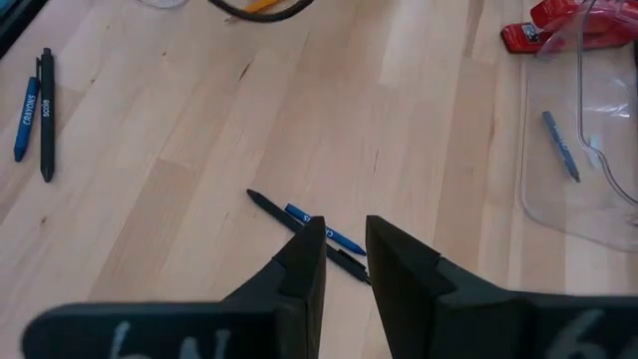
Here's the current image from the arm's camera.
Is the black pen at pixel (270, 208) further left than the gripper is?
yes
Along the gripper's forward direction, how far do the fingertips have left to the blue crayon at pixel (339, 239), in centimetres? Roughly is fine.
17 cm
